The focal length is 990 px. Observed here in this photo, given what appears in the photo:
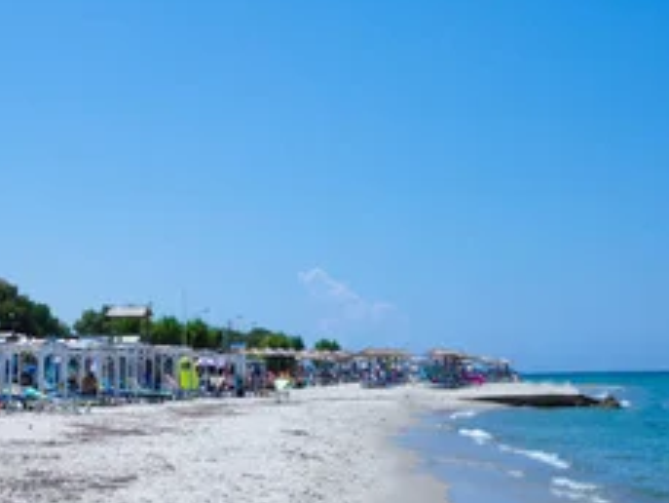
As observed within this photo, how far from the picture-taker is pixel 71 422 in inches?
1045

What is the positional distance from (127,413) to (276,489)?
18.9 m

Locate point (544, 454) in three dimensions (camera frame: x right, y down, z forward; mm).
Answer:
(5993, 5823, 27791)

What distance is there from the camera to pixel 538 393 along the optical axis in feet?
224

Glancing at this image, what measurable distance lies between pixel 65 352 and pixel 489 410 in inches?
1131

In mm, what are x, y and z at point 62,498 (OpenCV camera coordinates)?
(-3273, 2980, 11629)

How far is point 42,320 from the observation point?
64.9 meters

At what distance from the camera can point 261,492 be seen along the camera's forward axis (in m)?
13.9

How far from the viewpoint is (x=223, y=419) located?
103 ft

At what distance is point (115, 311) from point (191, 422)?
130ft

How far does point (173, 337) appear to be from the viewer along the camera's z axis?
67178 mm

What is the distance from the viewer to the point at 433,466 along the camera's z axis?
2291 centimetres

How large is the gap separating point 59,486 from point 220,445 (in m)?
8.59

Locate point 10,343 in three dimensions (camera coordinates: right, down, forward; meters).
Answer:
(-10.47, 3.02, 31.72)

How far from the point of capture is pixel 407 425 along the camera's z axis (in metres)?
39.3

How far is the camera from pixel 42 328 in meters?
64.8
